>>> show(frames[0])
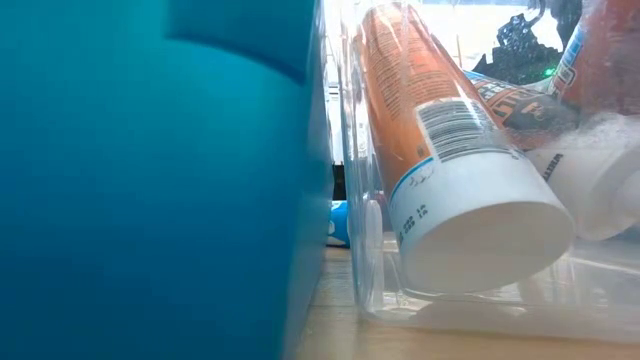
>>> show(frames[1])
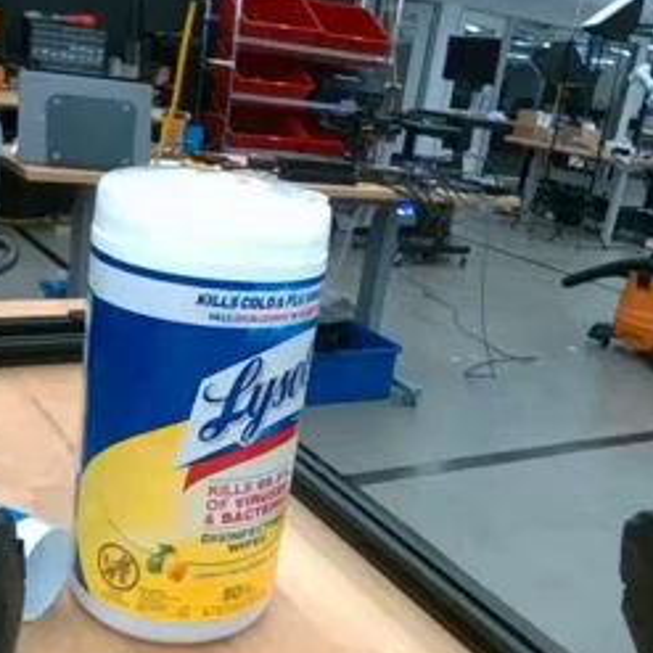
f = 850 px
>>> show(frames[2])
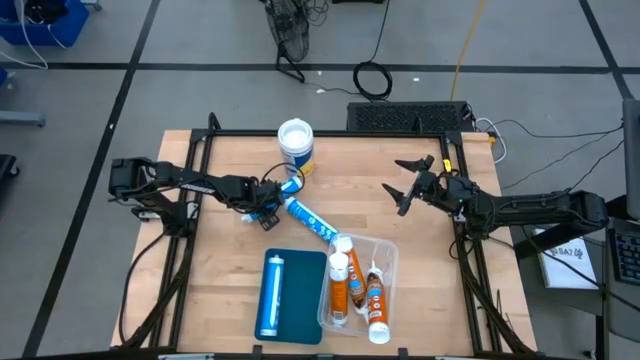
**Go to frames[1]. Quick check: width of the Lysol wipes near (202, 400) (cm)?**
9.7 cm

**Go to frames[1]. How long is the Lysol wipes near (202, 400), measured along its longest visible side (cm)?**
21.7 cm

